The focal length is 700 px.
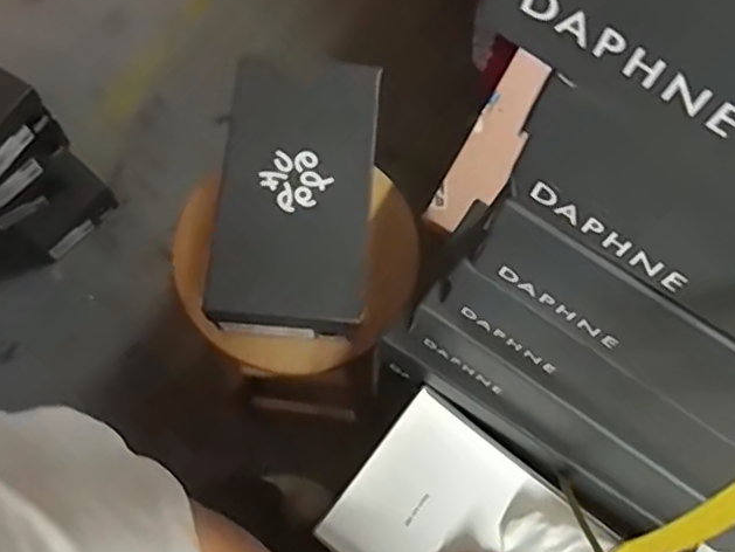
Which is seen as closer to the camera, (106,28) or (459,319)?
(459,319)

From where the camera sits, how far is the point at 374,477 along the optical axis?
24.49 inches

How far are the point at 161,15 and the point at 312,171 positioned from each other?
3.426ft

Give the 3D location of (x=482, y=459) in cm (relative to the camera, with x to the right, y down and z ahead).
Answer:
(10.5, 16.7, 64.0)

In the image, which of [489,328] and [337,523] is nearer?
[489,328]

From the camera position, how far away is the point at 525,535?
1.988ft

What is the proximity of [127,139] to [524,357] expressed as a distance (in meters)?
1.24

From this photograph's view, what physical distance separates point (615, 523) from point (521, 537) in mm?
79

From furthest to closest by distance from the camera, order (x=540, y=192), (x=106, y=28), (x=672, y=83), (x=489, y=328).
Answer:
(x=106, y=28)
(x=489, y=328)
(x=540, y=192)
(x=672, y=83)

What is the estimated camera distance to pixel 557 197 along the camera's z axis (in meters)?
0.30

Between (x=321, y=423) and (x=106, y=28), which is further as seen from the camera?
(x=106, y=28)

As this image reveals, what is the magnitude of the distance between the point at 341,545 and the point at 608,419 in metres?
0.27

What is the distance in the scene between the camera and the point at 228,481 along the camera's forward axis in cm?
123.6

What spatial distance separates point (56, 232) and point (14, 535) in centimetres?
122.6

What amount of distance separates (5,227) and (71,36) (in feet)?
1.71

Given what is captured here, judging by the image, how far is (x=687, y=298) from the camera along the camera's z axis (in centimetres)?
29.1

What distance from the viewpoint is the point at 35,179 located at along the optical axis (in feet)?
4.09

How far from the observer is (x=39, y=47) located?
155.2 cm

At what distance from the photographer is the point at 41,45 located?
1555mm

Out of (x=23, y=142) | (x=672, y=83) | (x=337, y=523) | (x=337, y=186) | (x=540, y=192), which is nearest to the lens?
(x=672, y=83)

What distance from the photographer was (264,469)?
1.24 metres

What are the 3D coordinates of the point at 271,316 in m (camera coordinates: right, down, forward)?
(-0.097, 0.041, 0.711)

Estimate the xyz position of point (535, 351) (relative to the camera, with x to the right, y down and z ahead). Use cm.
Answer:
(11.1, 5.0, 46.1)
